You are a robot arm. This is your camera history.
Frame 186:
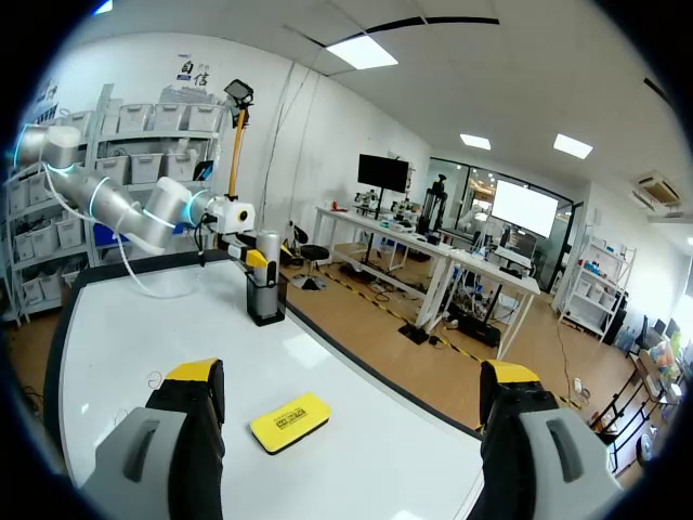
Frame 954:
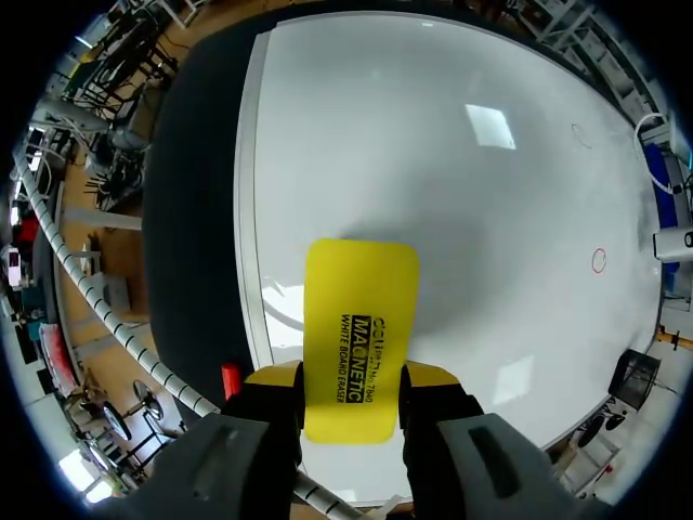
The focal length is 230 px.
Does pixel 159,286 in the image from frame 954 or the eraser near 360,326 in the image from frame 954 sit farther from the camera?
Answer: pixel 159,286 in the image from frame 954
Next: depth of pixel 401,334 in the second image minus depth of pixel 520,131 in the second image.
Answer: around -0.05 metres
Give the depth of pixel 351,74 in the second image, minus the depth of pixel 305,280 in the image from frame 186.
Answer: -2.32 metres
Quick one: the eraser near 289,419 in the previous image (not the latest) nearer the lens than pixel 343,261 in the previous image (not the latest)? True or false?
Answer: true
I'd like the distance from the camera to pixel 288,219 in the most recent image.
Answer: around 0.15 metres
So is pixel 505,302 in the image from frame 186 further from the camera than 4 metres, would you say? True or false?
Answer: false
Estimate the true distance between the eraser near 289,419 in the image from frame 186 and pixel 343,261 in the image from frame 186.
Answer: around 3.01 metres
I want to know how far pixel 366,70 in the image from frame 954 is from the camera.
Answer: around 0.14 metres
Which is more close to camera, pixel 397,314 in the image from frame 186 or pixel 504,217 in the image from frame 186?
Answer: pixel 504,217 in the image from frame 186
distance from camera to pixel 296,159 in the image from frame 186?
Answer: around 2.72 metres
